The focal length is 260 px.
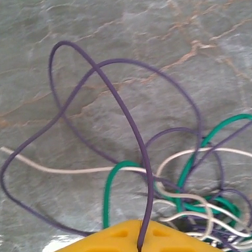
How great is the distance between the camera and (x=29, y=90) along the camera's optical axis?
145mm

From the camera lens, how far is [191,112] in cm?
16.0

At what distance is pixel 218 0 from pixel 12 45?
0.411ft

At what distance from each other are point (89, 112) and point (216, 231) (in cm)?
11.0

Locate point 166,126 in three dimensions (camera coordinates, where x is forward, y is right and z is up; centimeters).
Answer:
(15.8, 2.5, 0.0)

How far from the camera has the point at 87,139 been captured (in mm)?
151

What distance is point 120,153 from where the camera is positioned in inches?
6.04

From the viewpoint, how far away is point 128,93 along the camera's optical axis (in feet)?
0.504

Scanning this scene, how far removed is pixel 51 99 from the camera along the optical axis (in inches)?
5.80

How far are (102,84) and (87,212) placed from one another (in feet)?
0.248

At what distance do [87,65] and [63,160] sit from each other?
5.6 cm

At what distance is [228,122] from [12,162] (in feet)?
0.426

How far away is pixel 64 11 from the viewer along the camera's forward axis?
5.81 inches

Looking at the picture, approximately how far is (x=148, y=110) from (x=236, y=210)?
88 mm

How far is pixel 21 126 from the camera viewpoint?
0.145 meters

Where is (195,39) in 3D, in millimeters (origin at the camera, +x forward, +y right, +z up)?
(159, 43, 53)

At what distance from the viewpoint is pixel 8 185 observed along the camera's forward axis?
145mm

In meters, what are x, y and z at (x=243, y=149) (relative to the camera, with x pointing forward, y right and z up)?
(0.165, 0.077, -0.015)
